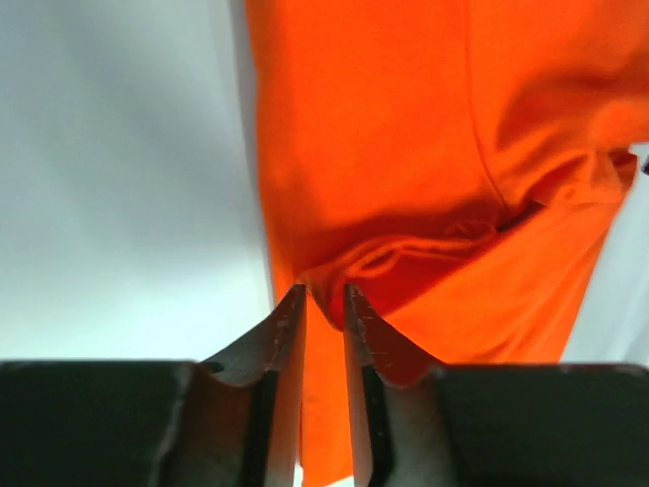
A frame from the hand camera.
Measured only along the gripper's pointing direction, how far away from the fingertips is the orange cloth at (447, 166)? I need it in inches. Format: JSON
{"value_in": 2.3}
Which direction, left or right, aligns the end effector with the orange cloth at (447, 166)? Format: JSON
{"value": "right"}
